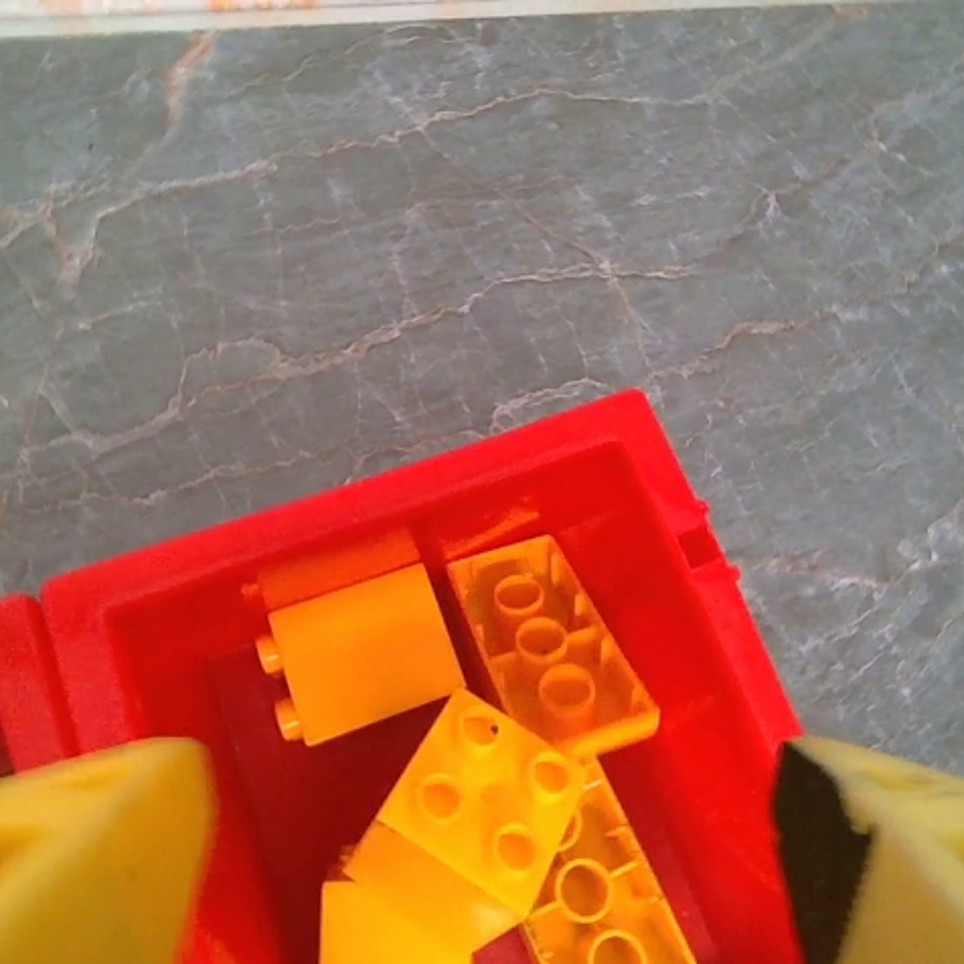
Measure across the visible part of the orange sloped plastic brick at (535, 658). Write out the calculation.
Real size ≈ 3.0 cm
Edge pixels: (495, 684), (600, 619)
Size in pixels = √((600 - 495)² + (684 - 619)²) = 123 px
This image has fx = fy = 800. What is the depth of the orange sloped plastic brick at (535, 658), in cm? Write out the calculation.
Depth = focal length · real size / size in pixels = 800 · 3.0 / 123 = 19.5 cm
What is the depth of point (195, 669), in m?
0.180
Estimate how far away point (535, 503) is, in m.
0.172
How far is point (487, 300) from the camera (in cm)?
25.3
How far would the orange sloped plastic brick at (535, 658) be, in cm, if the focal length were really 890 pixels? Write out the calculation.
Depth = focal length · real size / size in pixels = 890 · 3.0 / 123 = 21.7 cm
